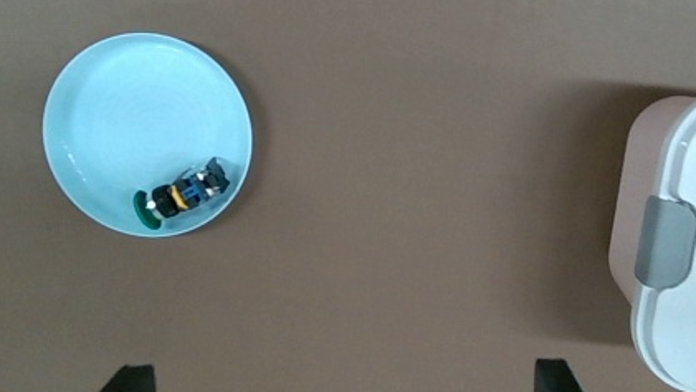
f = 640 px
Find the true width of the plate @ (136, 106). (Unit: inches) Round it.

I'd say 7 inches.

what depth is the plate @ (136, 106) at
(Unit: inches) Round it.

About 23 inches from the camera.

